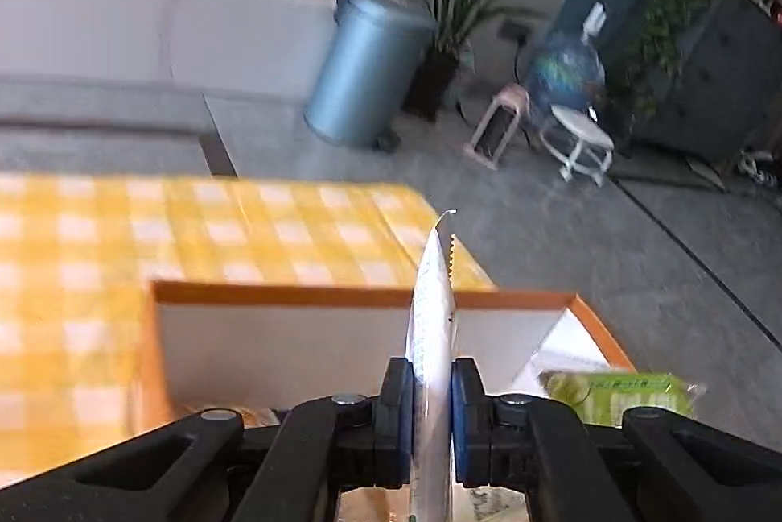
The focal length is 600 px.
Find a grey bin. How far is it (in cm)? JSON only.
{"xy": [384, 32], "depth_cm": 143.3}
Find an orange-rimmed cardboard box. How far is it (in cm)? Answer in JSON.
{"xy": [240, 345], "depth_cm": 30.1}
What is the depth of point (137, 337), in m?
0.354
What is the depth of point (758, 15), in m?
2.454
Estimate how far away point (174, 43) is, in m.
1.352
